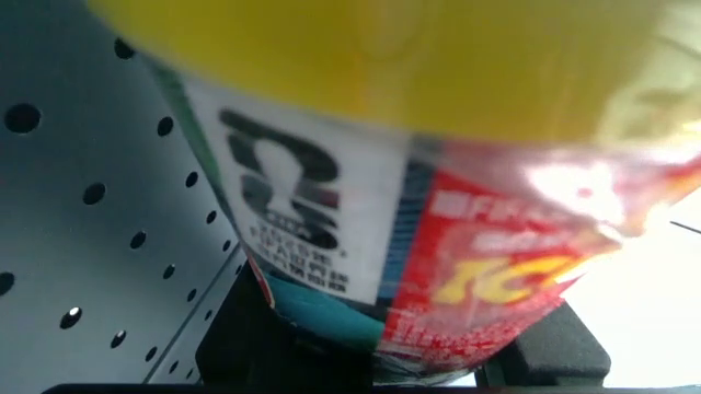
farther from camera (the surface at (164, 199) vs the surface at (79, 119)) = The surface at (164, 199).
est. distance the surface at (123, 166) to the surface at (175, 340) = 91 mm.
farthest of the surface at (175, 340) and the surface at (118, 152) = The surface at (175, 340).
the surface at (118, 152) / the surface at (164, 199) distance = 26 mm.
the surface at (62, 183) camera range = 81 mm.
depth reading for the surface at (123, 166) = 95 mm.
